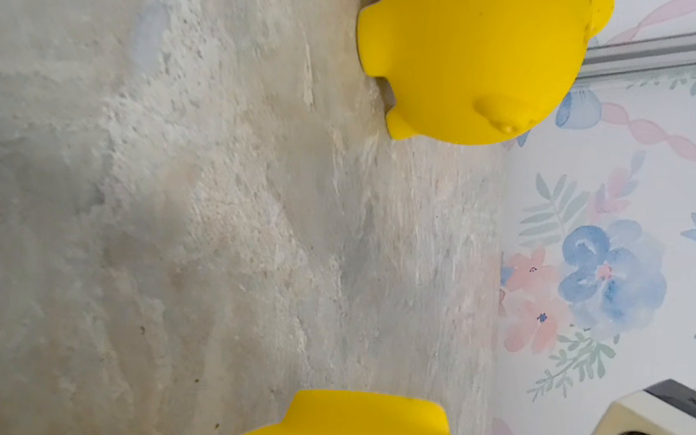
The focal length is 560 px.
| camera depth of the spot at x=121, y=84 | 14 centimetres |
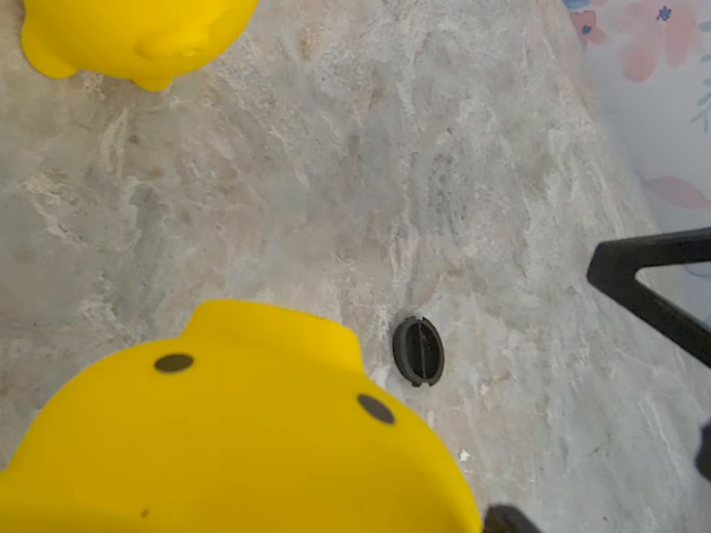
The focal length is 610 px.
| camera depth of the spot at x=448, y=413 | 37 centimetres |
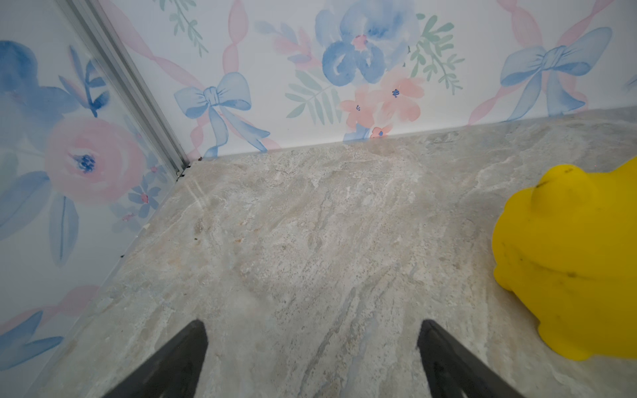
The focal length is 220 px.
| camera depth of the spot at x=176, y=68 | 38 centimetres |
